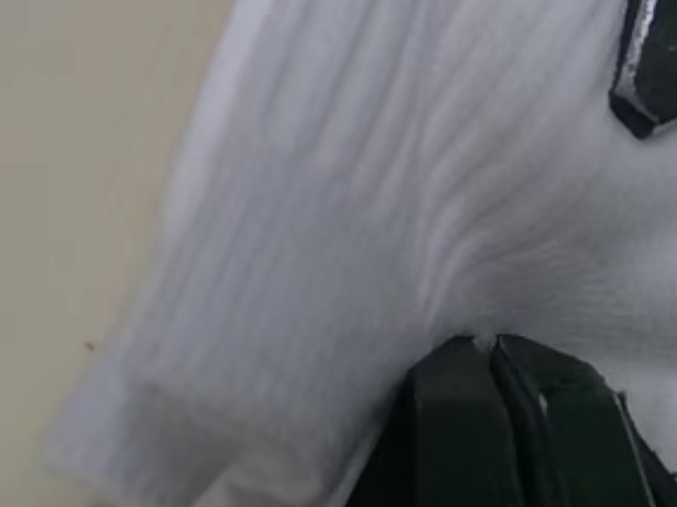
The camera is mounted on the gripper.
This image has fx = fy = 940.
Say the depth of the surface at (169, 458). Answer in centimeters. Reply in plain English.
The camera is separated from the surface at (169, 458) by 8.0 cm.
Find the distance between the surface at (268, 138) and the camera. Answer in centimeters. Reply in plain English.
The surface at (268, 138) is at a depth of 7.3 cm.
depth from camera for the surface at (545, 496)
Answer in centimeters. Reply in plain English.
Measured from the camera, the surface at (545, 496) is 6.4 cm away.
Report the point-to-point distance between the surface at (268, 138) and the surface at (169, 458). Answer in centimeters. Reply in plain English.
The distance separating the surface at (268, 138) and the surface at (169, 458) is roughly 2.8 cm.
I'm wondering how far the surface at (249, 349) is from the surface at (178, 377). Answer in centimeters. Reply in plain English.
The segment joining the surface at (178, 377) and the surface at (249, 349) has a length of 0.6 cm.
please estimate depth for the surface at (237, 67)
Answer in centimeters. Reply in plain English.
The surface at (237, 67) sits 7.5 cm from the camera.
